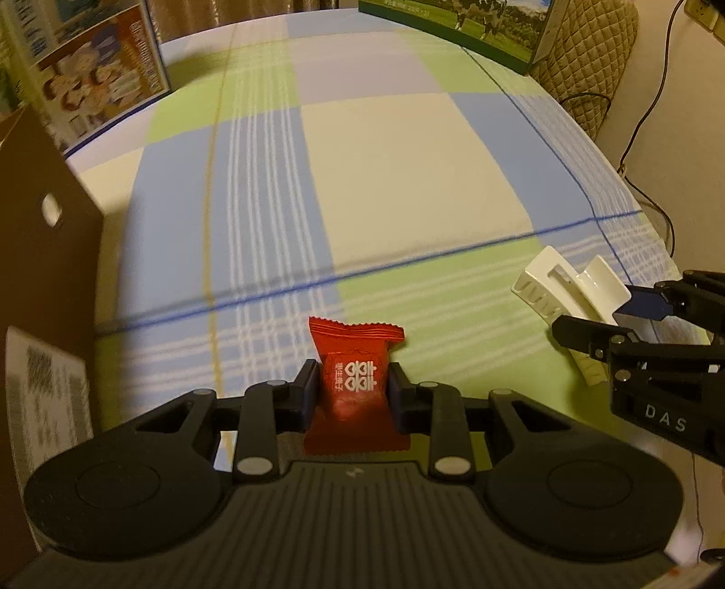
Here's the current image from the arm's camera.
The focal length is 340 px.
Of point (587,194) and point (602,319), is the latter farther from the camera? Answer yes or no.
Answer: No
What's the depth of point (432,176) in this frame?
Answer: I'd estimate 224 mm.
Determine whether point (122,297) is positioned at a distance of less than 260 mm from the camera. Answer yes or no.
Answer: Yes
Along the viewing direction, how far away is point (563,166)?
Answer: 246 mm, roughly.
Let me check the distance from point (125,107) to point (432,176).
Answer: Looks like 294 mm.
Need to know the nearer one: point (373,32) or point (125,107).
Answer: point (125,107)
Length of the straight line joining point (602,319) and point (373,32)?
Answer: It comes to 403 mm.
